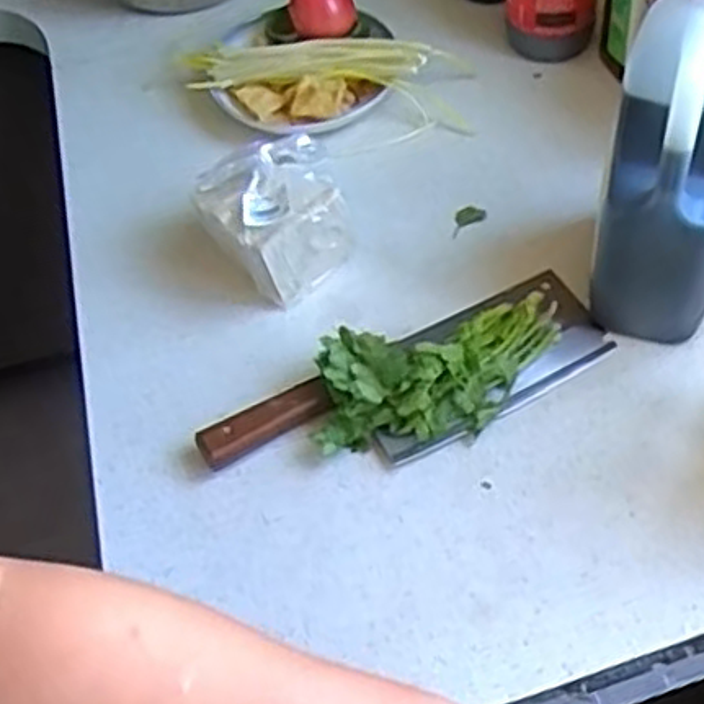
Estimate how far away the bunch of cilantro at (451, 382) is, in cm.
66.8
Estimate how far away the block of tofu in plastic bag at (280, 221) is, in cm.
73.4
